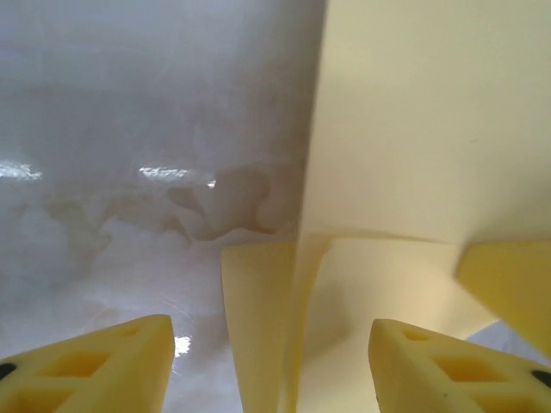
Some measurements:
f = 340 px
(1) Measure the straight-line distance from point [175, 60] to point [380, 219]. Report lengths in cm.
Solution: Roughly 8.5 centimeters.
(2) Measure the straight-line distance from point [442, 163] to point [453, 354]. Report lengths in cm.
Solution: Roughly 5.9 centimeters.
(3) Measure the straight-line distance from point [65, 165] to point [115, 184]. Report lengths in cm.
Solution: Roughly 1.5 centimeters.
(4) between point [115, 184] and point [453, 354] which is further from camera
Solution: Point [115, 184].
